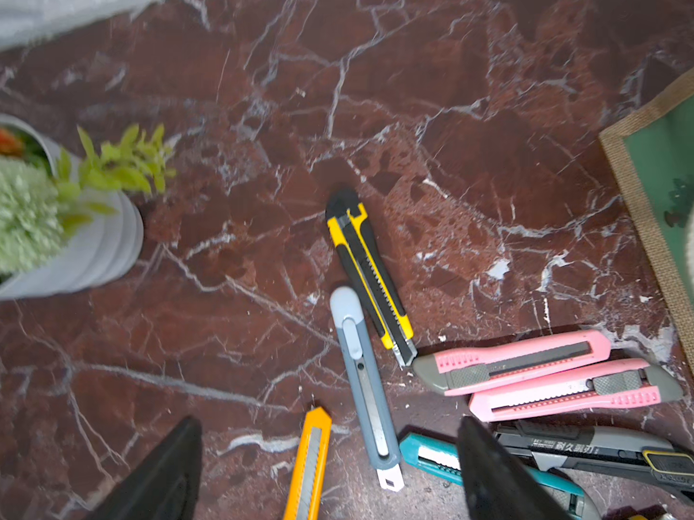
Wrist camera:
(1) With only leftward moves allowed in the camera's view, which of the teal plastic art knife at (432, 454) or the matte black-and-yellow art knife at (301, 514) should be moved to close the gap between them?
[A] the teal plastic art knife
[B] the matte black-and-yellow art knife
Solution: [A]
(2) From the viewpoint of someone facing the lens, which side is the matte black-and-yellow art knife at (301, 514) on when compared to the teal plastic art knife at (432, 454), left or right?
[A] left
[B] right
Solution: [B]
